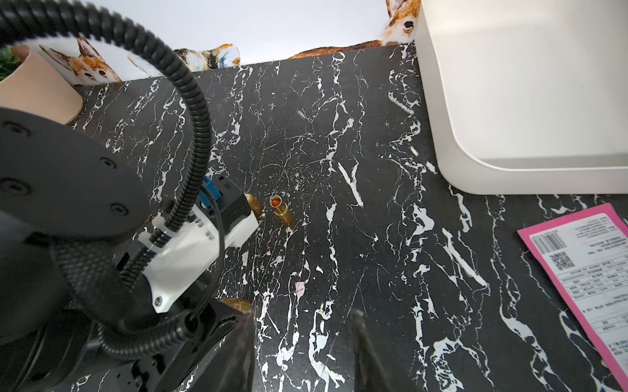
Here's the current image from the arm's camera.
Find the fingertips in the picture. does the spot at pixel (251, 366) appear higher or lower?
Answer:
In the picture, the spot at pixel (251, 366) appears lower than the fingertips.
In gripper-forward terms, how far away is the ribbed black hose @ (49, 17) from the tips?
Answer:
Roughly 1.5 cm ahead of the tips.
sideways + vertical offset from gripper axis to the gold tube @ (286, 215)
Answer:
It's 2.8 cm left and 7.4 cm down in the gripper's frame.
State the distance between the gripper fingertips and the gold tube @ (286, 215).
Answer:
approx 22.3 cm
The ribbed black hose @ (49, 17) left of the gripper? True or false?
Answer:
True.
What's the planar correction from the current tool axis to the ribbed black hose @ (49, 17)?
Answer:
It's 7.4 cm left and 10.3 cm up.
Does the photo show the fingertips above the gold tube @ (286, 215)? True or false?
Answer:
False.
